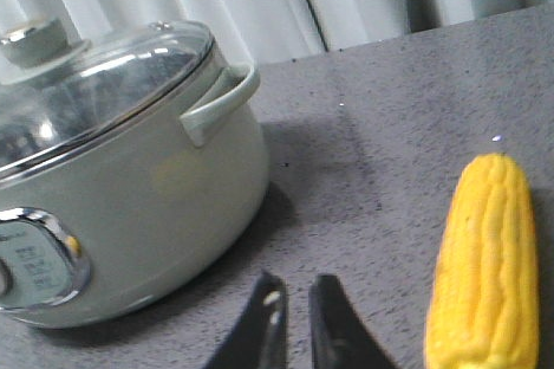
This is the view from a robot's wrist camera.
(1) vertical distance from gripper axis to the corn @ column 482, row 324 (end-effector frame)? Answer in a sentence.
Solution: Jog 0.082 m down.
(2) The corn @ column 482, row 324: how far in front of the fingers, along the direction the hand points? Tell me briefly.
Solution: 0.108 m ahead.
